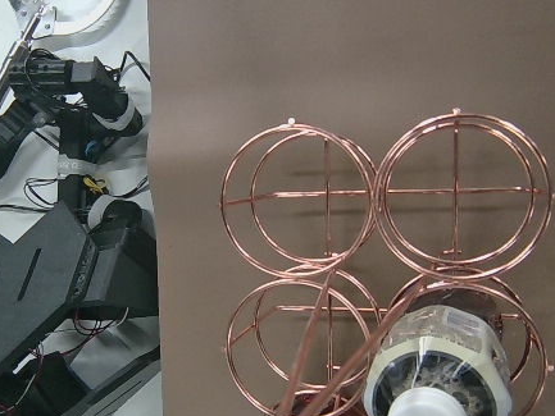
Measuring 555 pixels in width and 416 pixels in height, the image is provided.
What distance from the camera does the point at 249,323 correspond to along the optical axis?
0.480 meters

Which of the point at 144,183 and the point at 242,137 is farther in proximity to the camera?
the point at 144,183

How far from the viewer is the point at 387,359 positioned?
0.298 m

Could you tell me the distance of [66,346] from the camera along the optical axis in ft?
2.070

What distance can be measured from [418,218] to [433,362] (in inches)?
7.16

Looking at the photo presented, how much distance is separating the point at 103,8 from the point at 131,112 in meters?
0.130

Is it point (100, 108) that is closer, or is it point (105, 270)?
point (105, 270)

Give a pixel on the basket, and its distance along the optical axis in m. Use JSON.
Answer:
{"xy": [309, 193], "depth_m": 0.467}

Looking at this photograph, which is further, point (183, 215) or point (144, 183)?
point (144, 183)

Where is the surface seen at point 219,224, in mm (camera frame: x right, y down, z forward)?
(-47, 14, 489)

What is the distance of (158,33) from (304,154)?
164 millimetres

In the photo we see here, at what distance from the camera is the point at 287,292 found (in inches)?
18.57

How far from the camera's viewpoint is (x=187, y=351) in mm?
492

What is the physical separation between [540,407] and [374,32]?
296 millimetres

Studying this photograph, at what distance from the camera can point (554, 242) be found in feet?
1.388

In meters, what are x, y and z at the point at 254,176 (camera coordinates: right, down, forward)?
(-0.019, -0.025, 0.480)

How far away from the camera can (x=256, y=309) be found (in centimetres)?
47.5

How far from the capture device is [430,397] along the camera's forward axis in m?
0.264
